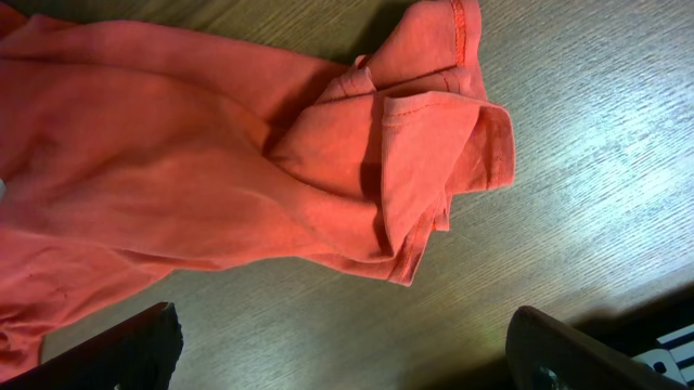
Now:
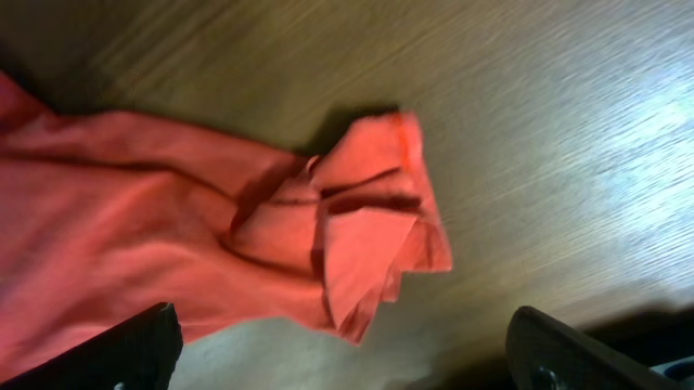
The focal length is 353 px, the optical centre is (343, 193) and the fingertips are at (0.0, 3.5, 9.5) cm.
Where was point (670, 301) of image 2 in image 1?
[610, 308]
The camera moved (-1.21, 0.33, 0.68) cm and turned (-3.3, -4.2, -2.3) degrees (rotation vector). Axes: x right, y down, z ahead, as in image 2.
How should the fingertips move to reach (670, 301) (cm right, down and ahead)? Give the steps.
Match in image 1: (610, 308)
Lens distortion: small
Corrected for the turn = (610, 308) rotated by (3.3, 4.2, 2.3) degrees = (643, 304)
Disparity in x = 643 − 670 = -27 px
Pixels from centre = 643 − 343 = 300 px
Depth = (focal length × move right − pixels from centre × move ahead) / disparity = (353 × (-1.21) − 300 × 0.68) / (-27) = (-427.13 − 204) / (-27) = -631.13 / (-27) = 23.4 cm
Right of the camera ≈ 21.9 cm
Down from the camera ≈ 7.3 cm
From the fingertips = (right, down, depth) − fingertips = (21.9, 7.3, 23.4) − (0.0, 3.5, 9.5) = (21.9, 3.8, 13.9) cm
Between the fingers? no
